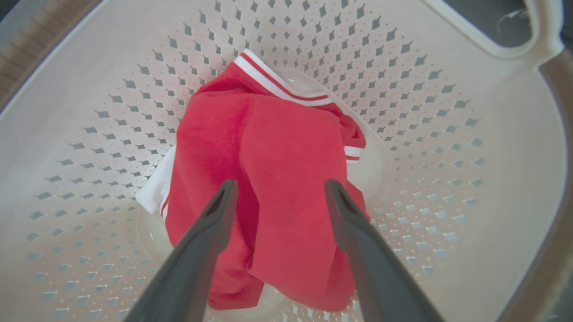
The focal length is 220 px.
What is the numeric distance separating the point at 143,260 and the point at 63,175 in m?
0.118

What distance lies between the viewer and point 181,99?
0.658 feet

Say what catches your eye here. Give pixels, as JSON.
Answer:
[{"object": "red garment", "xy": [268, 142]}]

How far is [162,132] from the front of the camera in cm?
21.1

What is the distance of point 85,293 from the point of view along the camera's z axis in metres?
0.161

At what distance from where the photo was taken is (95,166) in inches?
6.71

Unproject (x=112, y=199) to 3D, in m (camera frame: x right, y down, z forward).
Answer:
(-0.167, 0.042, 0.206)

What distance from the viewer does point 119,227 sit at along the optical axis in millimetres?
217

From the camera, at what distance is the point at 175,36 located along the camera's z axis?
0.489ft

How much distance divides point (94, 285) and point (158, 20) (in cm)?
21.1

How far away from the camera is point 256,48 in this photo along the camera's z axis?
0.617 ft

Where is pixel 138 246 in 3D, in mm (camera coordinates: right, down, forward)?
(-154, 94, 224)

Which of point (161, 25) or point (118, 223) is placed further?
point (118, 223)

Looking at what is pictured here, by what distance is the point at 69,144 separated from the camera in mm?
141

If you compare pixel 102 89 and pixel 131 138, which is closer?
pixel 102 89

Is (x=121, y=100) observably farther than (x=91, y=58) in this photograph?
Yes

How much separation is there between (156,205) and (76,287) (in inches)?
3.65

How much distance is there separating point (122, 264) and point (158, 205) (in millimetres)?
63
